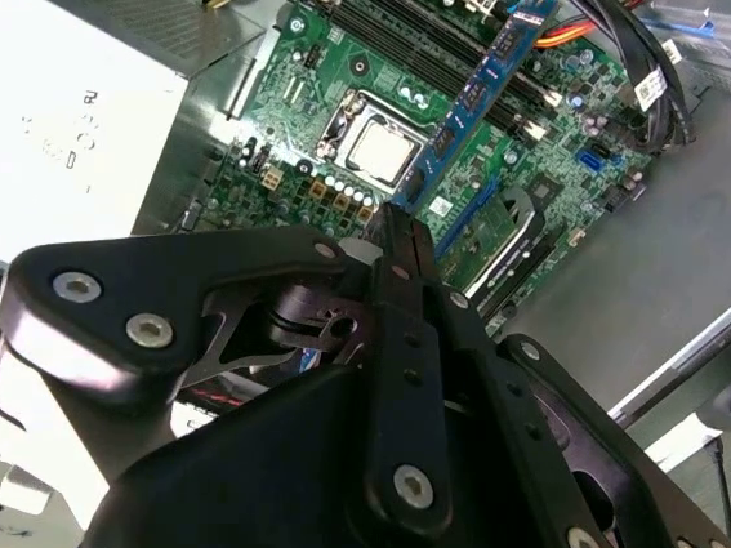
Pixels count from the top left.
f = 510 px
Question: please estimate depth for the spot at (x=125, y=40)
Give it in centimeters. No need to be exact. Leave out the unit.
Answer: 18

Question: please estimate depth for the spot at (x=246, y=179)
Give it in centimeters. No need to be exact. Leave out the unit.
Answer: 35

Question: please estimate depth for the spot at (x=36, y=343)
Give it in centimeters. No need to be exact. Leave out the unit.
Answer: 7

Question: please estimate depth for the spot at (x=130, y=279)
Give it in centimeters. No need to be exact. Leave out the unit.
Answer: 8

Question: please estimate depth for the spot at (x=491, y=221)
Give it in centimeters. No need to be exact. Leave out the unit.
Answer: 31

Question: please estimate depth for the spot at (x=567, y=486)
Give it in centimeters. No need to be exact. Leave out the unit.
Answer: 8

